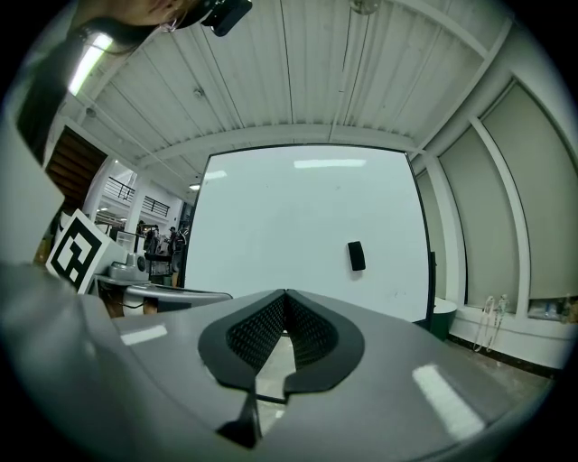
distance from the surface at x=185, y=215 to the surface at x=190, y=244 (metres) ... 4.455
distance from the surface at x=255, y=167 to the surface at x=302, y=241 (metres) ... 0.384
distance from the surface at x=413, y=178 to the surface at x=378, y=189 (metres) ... 0.212
